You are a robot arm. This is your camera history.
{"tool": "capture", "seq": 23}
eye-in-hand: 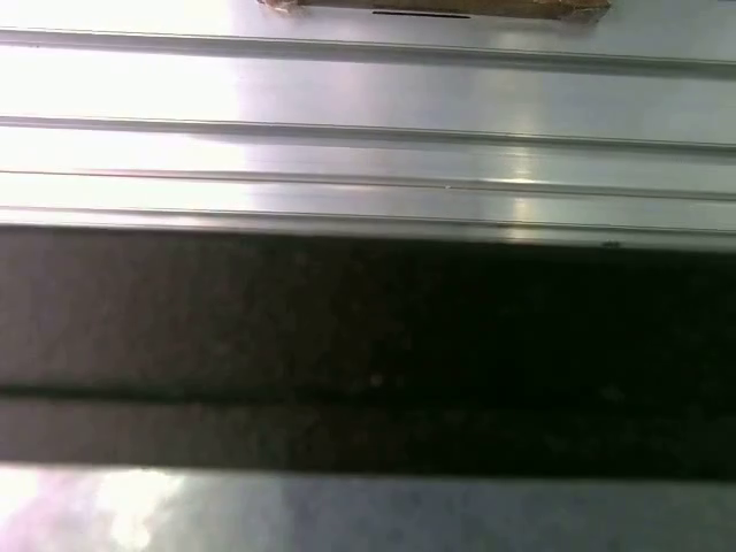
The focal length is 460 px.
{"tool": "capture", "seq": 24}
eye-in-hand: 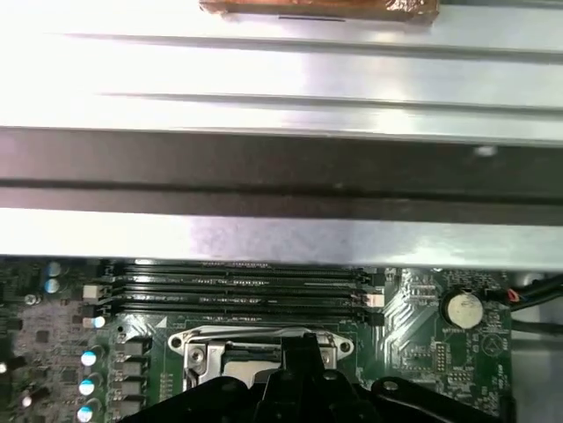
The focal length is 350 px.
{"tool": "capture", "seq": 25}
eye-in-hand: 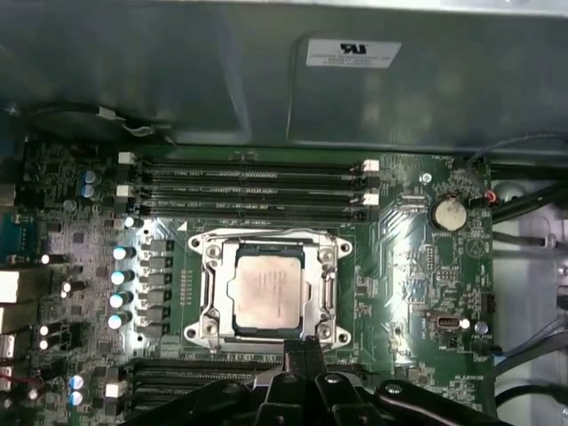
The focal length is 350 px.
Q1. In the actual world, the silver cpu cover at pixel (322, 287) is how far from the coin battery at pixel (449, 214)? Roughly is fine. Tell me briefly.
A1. That's roughly 9 centimetres.

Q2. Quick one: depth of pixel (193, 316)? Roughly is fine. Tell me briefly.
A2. It's about 22 centimetres away.

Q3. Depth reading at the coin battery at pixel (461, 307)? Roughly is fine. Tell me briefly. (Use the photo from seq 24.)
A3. Roughly 19 centimetres from the viewpoint.

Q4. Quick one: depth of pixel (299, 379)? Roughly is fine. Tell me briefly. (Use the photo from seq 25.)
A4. Maybe 11 centimetres.

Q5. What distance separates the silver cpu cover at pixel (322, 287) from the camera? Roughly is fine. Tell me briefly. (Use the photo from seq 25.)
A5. Close to 21 centimetres.

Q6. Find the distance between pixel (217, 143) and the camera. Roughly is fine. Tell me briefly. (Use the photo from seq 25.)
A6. It's 23 centimetres away.

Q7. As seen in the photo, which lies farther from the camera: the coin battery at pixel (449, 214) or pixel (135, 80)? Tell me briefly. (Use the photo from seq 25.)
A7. The coin battery at pixel (449, 214) lies farther out.

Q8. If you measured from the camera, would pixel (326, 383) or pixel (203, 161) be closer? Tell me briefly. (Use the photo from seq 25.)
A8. Pixel (326, 383) is in front.

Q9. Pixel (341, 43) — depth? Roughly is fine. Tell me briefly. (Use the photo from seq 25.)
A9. Looks like 11 centimetres.

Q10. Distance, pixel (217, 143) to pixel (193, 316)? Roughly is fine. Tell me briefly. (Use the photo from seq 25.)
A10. Close to 11 centimetres.

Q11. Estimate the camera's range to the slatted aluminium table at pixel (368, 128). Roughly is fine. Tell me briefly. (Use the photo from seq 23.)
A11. Roughly 20 centimetres.

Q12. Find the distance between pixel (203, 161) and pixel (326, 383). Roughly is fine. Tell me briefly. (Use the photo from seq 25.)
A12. It comes to 16 centimetres.

